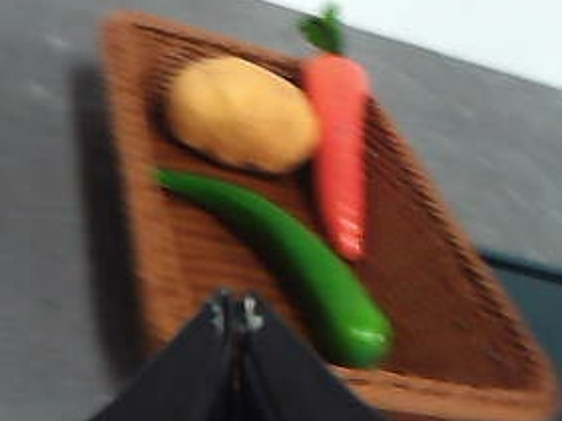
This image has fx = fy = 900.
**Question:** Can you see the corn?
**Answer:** no

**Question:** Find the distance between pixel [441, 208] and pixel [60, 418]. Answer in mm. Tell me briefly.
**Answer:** Roughly 245 mm.

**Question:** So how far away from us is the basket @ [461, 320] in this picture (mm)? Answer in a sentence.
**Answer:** It's roughly 462 mm from the lens.

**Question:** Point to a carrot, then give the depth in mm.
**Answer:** [339, 170], 530 mm

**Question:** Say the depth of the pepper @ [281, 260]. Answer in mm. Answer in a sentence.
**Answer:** The pepper @ [281, 260] sits about 463 mm away.

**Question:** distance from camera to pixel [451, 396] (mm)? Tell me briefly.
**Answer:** Around 375 mm.

